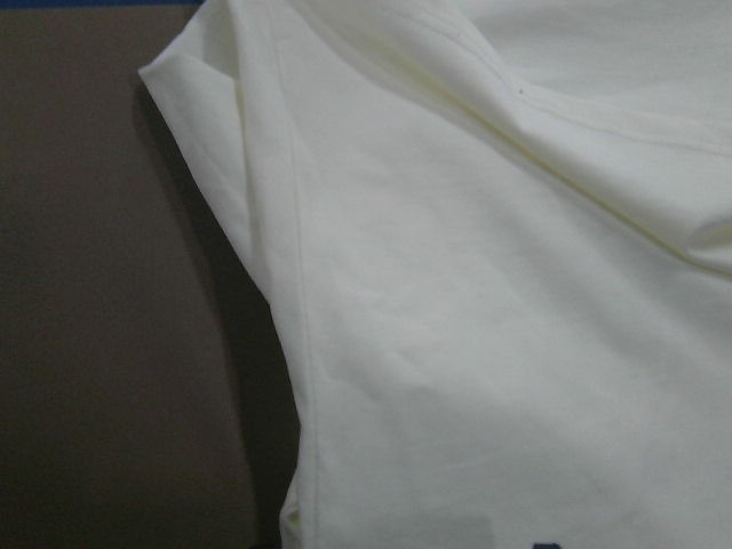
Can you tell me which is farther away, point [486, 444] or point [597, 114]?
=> Point [597, 114] sits farther back.
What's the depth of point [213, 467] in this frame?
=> The depth is 17.0 centimeters.
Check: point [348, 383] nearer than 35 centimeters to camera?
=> yes
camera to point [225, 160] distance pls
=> 19.5 centimeters, roughly.
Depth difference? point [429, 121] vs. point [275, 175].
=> 3.0 centimeters.
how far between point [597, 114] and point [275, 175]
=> Around 15.2 centimeters, point to point.
